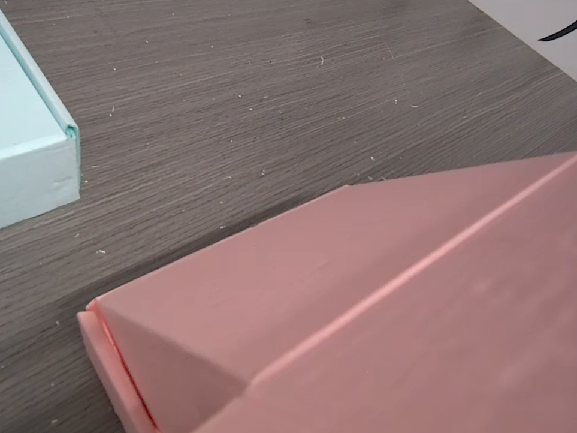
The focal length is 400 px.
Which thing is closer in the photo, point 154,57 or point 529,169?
point 529,169

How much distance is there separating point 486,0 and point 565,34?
11.0 cm

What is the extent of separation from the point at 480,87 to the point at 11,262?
0.45 metres

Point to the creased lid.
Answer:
(433, 373)

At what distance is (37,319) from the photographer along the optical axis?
158mm

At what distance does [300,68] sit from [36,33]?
20.6cm

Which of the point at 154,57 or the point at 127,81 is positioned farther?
the point at 154,57

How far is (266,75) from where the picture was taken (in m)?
0.33

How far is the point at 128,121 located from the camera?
24.8 centimetres

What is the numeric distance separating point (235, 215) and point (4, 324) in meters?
0.13

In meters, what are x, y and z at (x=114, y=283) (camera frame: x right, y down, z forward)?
(-0.085, 0.030, 0.182)

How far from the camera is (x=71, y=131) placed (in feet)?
0.58

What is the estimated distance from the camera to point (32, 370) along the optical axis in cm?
14.6

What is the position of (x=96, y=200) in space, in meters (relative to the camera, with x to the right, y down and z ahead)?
(-0.105, -0.009, 0.206)

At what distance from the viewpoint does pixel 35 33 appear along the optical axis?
0.26 meters

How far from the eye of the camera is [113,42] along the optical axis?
29.0 cm

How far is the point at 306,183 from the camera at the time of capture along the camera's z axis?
0.28 meters

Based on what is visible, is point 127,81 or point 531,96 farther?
point 531,96
